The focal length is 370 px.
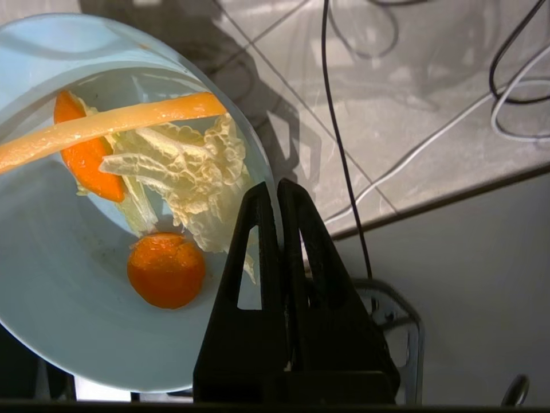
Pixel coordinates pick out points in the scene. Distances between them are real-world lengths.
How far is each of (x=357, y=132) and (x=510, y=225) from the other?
13.52 inches

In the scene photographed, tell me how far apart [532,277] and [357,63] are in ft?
1.553

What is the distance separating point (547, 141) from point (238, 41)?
59.7 centimetres

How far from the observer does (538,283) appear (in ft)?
2.147

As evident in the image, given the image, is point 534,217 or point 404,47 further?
point 534,217

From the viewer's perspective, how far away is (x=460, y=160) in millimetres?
766

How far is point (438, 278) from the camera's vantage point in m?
0.760

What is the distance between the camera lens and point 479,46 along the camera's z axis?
57.2 centimetres

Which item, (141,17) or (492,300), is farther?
(492,300)

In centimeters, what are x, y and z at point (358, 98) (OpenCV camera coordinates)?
(14.3, -18.6, 65.3)

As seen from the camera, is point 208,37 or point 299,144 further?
point 299,144

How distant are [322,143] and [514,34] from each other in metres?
0.334

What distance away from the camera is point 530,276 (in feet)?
2.193

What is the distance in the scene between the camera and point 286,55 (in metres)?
0.589

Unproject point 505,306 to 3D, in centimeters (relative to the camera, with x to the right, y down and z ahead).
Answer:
(39.6, 17.2, 66.2)

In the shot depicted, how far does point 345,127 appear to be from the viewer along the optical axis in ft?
2.303

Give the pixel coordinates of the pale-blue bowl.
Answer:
(49, 276)

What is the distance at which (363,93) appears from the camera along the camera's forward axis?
2.112 ft
